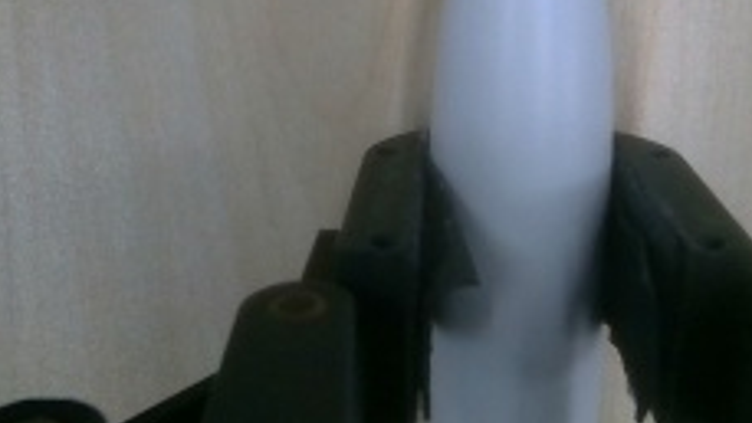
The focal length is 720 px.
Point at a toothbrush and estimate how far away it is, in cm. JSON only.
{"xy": [523, 93], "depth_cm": 8.1}
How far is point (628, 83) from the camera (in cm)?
10.4
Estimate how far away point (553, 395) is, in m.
0.089
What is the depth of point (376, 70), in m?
0.103
